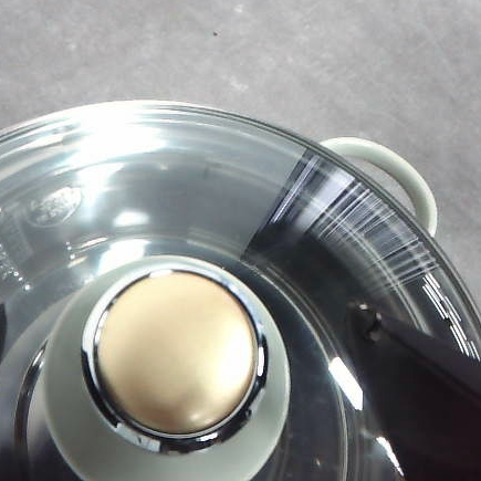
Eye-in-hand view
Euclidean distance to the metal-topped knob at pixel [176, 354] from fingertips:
1 centimeter
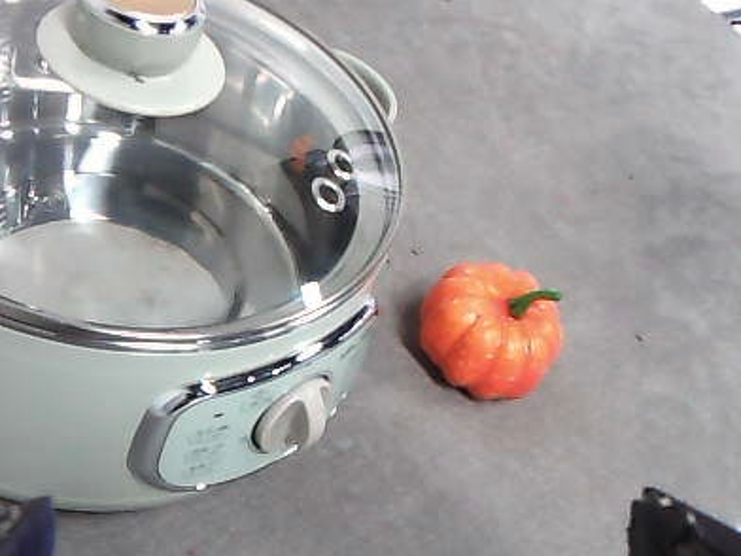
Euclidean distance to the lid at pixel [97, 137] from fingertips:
37 centimeters
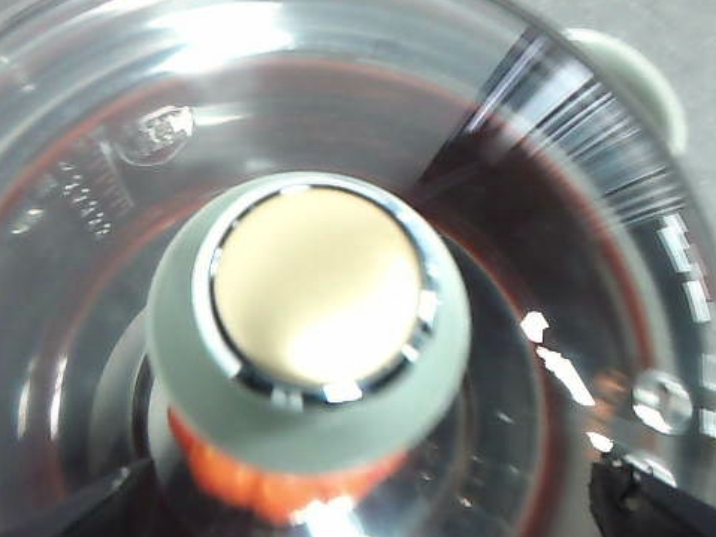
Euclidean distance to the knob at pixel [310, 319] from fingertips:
3 centimeters
